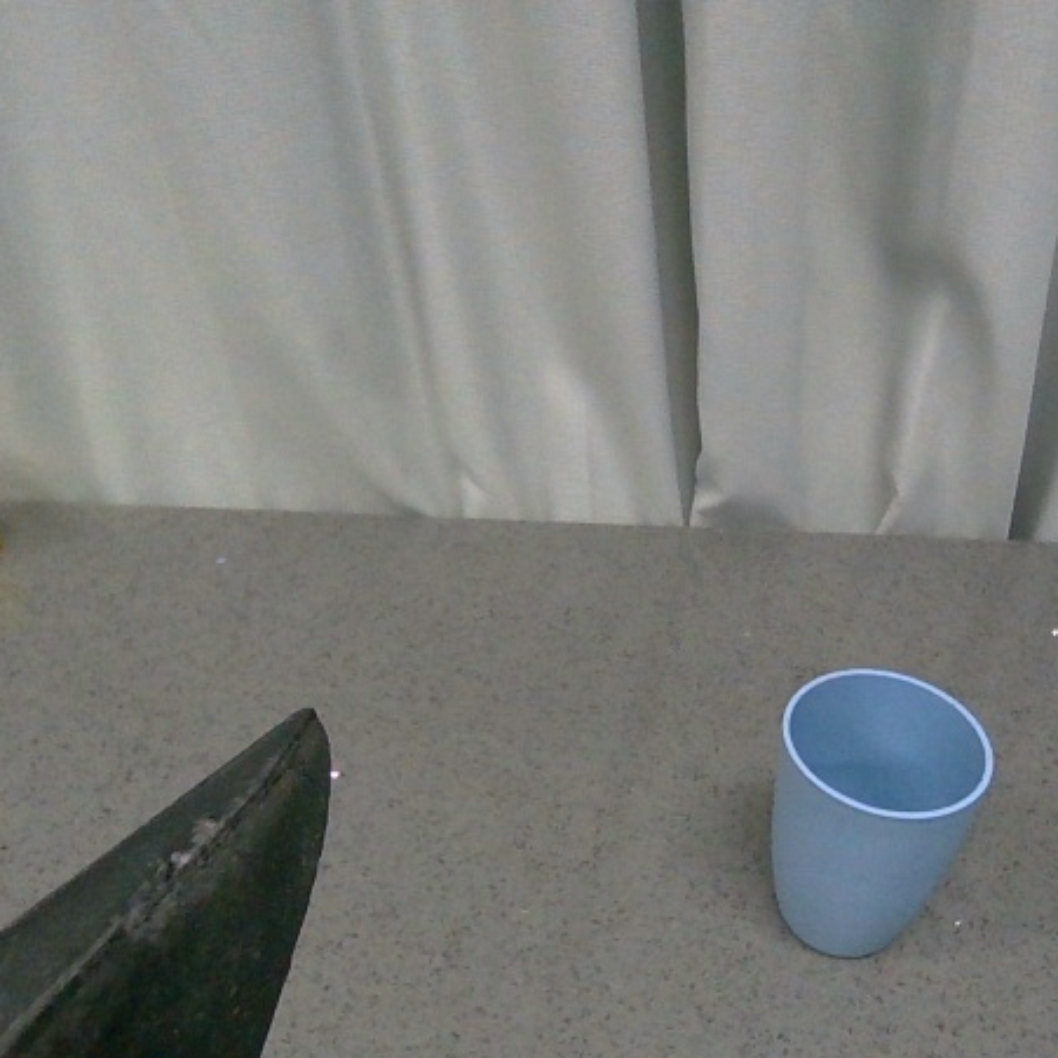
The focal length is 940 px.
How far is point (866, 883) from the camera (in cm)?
34.7
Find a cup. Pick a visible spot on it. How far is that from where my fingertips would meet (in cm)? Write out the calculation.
Where the fingertips would meet: pixel (722, 746), depth ≈ 10.2 cm
Cup: pixel (887, 768), depth ≈ 39.1 cm
Ahead = object depth - fingertip depth = 39.1 - 10.2 = 28.9 cm
Right of the fingertips ≈ 9.8 cm
Down from the fingertips ≈ 6.2 cm
Straight-line distance = sqrt(ahead^2 + right^2 + down^2) = sqrt(28.9^2 + 9.8^2 + 6.2^2) = 31.1 cm
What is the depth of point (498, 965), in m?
0.382
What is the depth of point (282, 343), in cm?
59.0
